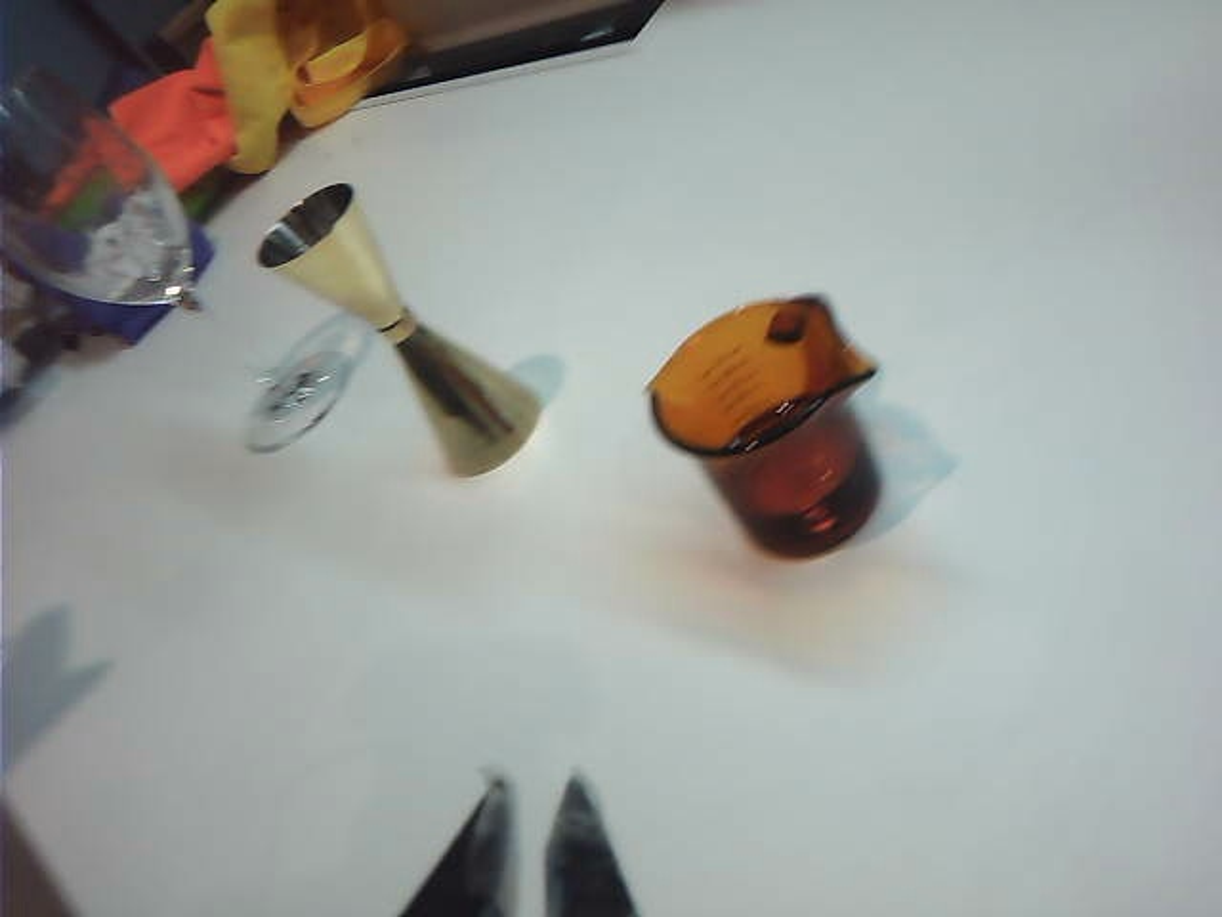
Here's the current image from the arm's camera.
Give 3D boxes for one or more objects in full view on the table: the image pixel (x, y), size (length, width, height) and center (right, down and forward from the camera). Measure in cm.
- amber glass beaker: [760, 394], [5.9, 5.8, 6.2], [5.4, -0.7, 27.1] cm

